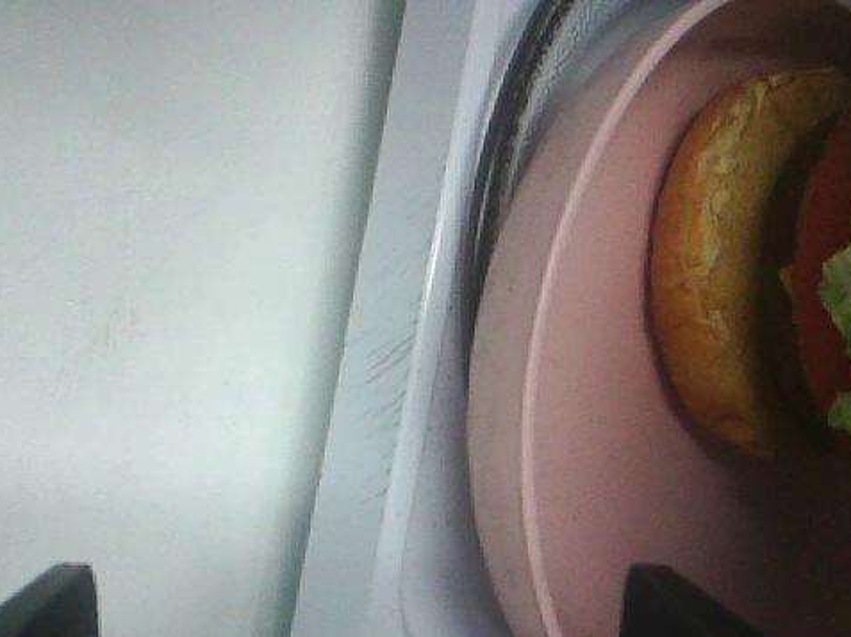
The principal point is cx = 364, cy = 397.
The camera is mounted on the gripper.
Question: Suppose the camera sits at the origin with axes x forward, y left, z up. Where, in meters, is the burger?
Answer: (0.215, -0.103, 0.038)

